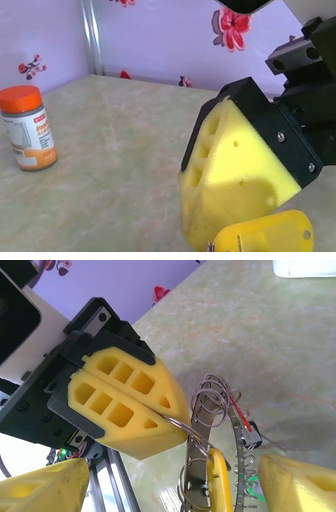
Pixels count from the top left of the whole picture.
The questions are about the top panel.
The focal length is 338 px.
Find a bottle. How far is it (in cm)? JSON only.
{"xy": [26, 128], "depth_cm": 43.3}
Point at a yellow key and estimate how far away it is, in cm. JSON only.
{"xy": [271, 242], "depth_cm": 11.0}
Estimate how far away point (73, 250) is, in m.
0.342
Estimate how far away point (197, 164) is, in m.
0.144
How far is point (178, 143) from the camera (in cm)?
53.1
